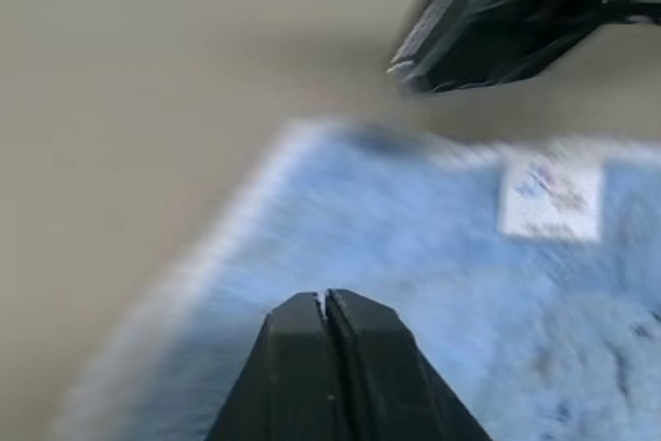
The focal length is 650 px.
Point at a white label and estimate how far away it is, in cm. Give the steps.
Location: (549, 196)
Edge pixels: (500, 194), (601, 202)
Size in the image = √((601 - 500)² + (202 - 194)²) = 101 px
Real size ≈ 2.4 cm
Depth = focal length · real size / size in the image = 650 · 2.4 / 101 = 15.4 cm
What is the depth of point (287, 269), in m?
0.159
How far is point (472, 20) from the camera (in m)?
0.138
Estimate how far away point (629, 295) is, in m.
0.146
